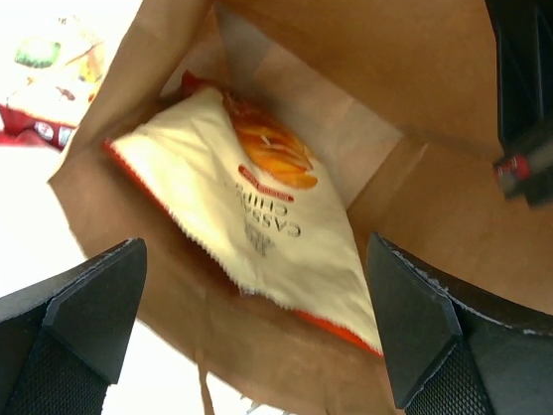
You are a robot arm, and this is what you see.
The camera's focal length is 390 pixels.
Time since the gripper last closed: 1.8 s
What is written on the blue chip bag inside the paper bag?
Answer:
It's cream, not blue; it says cassava chips.
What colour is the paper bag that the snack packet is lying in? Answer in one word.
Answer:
Brown
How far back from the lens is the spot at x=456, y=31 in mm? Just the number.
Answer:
206
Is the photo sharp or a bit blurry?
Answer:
A bit blurry
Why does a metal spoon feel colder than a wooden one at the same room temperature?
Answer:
Metal conducts heat away from your hand faster than wood does.
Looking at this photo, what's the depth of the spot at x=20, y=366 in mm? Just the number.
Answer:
77
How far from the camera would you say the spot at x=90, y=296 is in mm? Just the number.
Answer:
105
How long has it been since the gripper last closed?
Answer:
1.8 seconds
